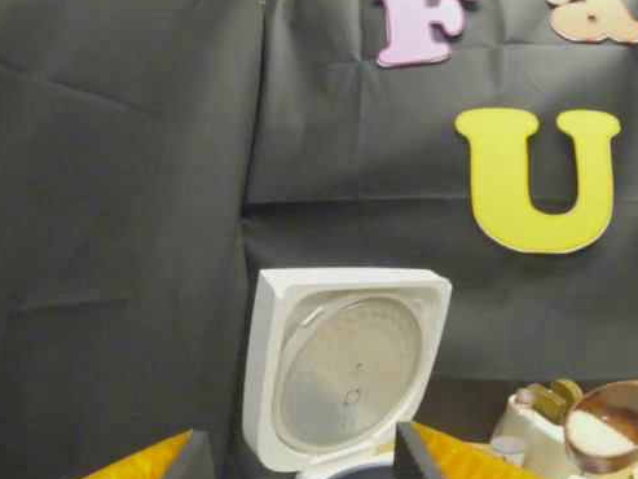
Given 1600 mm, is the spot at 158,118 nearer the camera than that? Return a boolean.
True
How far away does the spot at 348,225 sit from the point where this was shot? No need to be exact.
Roughly 903 mm
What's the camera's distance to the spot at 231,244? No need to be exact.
Roughly 983 mm
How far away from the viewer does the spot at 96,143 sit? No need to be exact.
Roughly 643 mm
